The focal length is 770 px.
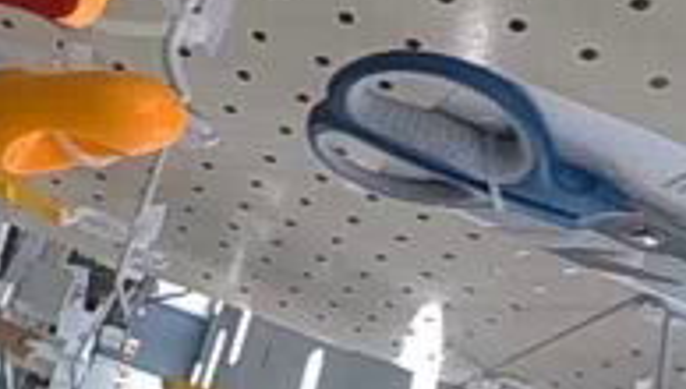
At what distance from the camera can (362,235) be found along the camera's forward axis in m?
0.45

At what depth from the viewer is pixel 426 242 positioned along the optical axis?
0.44 m

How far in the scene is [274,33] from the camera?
31.9 cm

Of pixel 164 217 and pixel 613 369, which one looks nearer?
pixel 164 217

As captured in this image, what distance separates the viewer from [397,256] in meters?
0.46

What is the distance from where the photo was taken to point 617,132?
0.20 m

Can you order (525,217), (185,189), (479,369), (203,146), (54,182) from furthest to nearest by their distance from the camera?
(479,369), (54,182), (185,189), (203,146), (525,217)

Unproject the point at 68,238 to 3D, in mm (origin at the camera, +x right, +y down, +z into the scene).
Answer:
(-204, 33, 553)

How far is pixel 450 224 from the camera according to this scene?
416 millimetres

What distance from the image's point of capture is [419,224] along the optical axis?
1.390ft

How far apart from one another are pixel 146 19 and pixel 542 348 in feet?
1.12

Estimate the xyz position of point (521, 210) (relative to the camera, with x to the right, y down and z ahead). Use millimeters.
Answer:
(51, 4, 235)

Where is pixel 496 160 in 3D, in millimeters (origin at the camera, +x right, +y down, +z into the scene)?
(41, -10, 217)

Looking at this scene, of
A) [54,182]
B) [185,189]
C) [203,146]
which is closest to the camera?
[203,146]

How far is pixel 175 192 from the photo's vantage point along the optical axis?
0.46m

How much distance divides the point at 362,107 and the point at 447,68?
0.03 m

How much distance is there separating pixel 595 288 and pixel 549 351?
0.323 ft

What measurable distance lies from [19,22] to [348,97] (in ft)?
0.71

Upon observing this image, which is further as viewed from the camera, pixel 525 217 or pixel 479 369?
pixel 479 369

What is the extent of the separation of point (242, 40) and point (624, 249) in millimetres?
172

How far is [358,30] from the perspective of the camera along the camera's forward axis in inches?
12.13

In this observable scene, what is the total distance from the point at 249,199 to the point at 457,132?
0.794 ft
